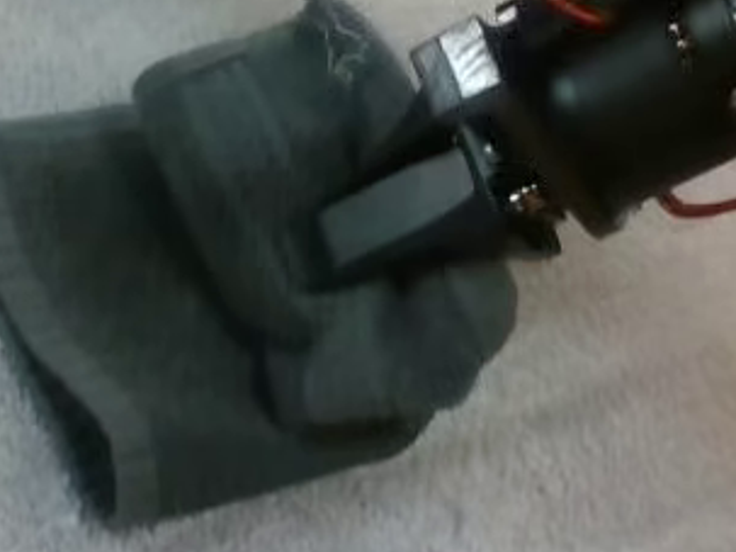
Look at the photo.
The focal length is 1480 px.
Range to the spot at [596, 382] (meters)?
0.557 m.
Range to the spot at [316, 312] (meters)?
0.427 m.
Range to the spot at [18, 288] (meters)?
0.424 m.
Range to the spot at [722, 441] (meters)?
0.562 m.
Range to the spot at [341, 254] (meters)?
0.425 m.
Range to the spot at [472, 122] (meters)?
0.392 m.
